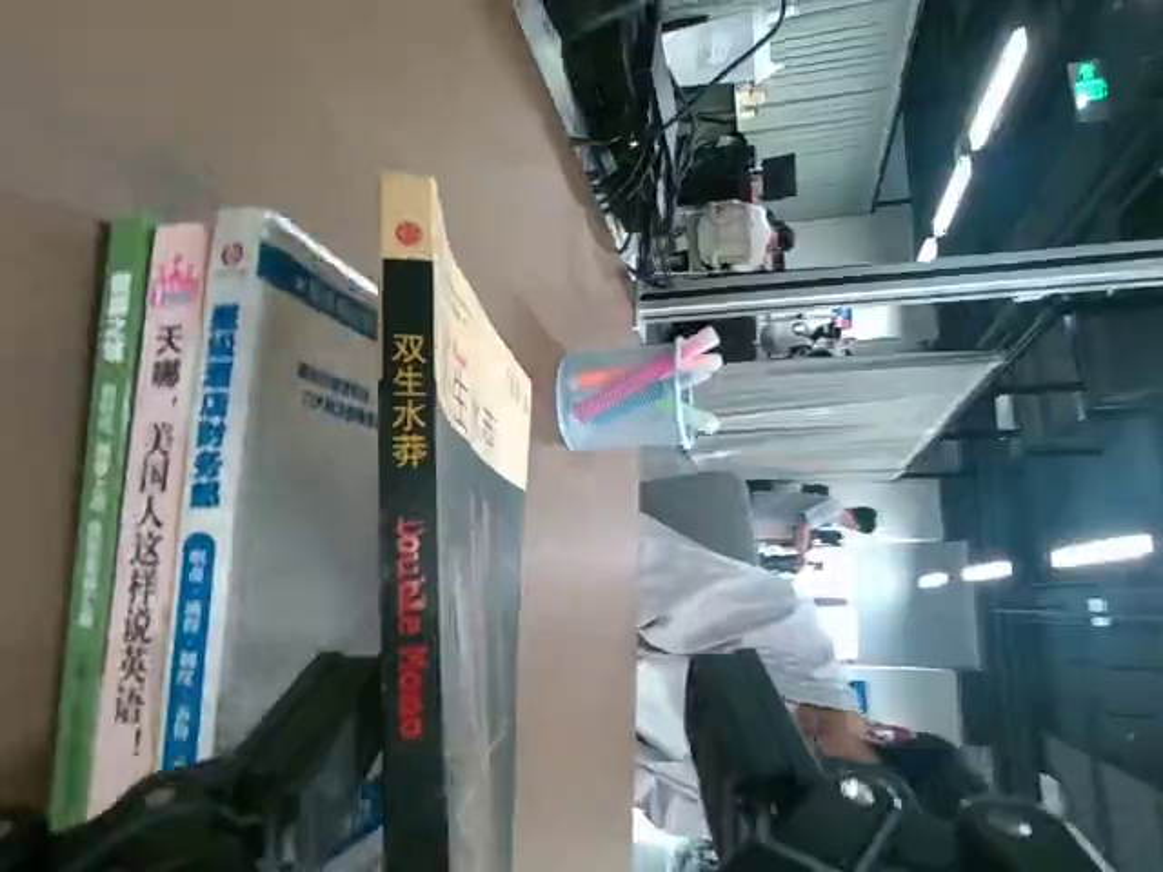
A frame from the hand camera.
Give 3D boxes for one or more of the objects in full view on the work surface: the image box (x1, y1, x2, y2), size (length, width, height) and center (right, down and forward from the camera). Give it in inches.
pink book: [87, 223, 209, 818], [5.4, 0.1, 1.1], [-4.3, 0.6, 6.6] in

